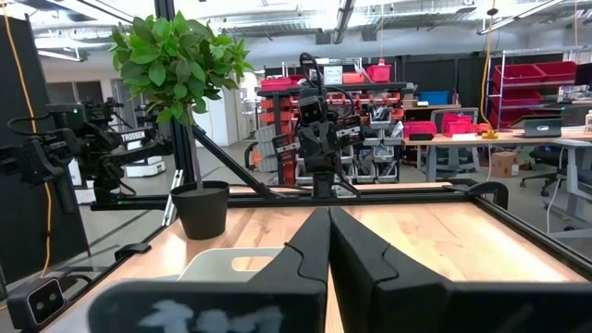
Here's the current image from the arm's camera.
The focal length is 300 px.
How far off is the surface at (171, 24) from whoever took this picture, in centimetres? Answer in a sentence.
In this image, the depth of the surface at (171, 24) is roughly 47.7 cm.

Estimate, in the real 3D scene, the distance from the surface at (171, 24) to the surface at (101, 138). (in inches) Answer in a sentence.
Taking depth into account, the surface at (171, 24) and the surface at (101, 138) are 18.5 in apart.

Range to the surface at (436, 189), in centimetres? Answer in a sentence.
The z-distance from the camera to the surface at (436, 189) is 82.7 cm.

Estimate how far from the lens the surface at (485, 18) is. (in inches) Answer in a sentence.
Relative to the camera, the surface at (485, 18) sits at a depth of 191.0 in.

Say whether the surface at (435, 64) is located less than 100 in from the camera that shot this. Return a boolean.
false

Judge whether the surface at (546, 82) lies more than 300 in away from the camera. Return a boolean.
false

